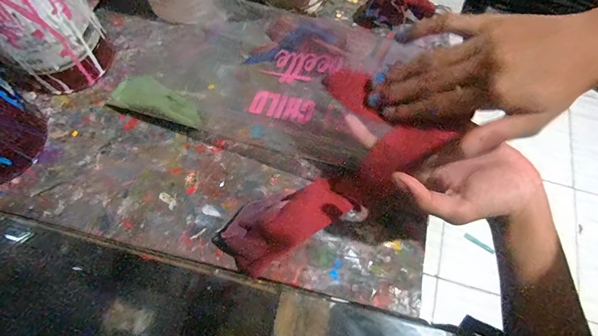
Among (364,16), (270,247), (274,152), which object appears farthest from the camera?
(364,16)

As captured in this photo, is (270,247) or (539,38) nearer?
(539,38)

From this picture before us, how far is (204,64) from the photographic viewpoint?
0.432m

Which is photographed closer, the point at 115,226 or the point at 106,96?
the point at 115,226

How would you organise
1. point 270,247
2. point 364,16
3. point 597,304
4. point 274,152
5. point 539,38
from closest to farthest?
point 539,38, point 270,247, point 274,152, point 364,16, point 597,304

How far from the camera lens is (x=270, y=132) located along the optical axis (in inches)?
15.22

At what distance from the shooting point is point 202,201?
1.167ft

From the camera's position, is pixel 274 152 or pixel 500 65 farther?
pixel 274 152

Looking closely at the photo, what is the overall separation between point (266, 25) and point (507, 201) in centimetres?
35.4

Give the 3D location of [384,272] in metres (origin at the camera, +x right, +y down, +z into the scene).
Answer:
(0.084, 0.103, 0.334)

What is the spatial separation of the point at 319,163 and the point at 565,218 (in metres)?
1.085

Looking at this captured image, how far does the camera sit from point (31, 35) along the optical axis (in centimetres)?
32.2

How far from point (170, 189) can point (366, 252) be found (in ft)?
0.701

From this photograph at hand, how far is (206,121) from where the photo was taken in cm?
38.3

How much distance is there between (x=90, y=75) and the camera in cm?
39.7

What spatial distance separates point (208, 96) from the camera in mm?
407

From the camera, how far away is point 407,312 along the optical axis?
32.0 cm

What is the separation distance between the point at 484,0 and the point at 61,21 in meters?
1.559

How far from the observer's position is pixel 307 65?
16.38 inches

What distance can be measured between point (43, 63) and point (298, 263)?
33.5cm

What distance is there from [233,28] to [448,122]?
311 mm

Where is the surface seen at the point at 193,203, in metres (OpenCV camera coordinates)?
(-0.110, 0.037, 0.355)

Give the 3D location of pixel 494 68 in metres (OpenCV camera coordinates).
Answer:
(0.142, -0.072, 0.248)
